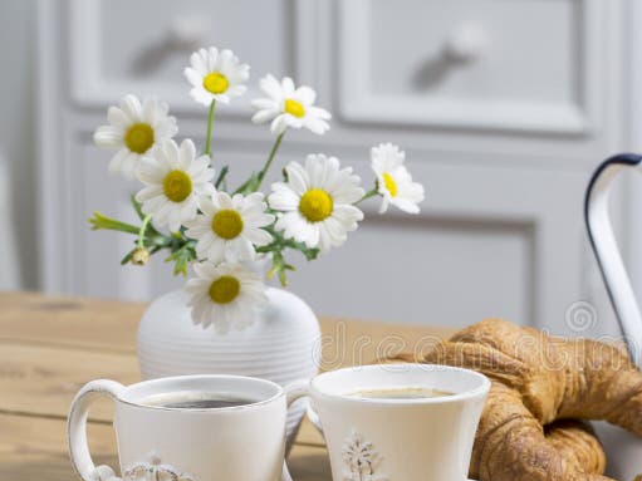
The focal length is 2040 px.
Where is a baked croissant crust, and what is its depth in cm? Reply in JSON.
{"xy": [550, 399], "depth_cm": 101.5}
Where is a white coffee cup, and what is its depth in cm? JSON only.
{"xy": [393, 469], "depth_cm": 89.1}
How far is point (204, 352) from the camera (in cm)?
102.7
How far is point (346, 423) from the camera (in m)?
0.894
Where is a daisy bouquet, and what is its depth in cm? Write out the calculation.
Pixel: (245, 207)
Endpoints: (109, 170), (416, 210)
Size in the image = sqrt((416 - 109)**2 + (210 - 170)**2) = 310 px
Physical size ~ 15.4 cm
Depth = focal length * physical size / size in the image = 2040 * 15.4 / 310 = 101.3 cm
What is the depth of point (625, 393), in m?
1.028
